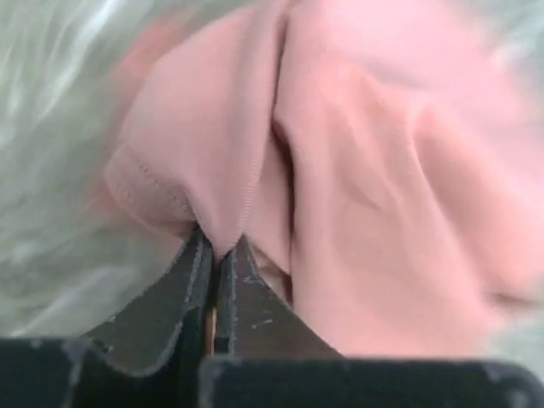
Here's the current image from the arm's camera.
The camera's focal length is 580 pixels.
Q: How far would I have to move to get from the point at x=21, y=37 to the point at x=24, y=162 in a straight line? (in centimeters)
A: Best guess: 4.8 cm.
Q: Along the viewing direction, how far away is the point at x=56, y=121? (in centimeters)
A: 22.5 cm.
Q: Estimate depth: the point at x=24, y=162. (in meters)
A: 0.220 m or so.
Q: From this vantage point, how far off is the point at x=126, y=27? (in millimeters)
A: It's about 238 mm away.
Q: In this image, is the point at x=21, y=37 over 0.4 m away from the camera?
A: No.
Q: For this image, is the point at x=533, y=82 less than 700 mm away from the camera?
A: Yes.
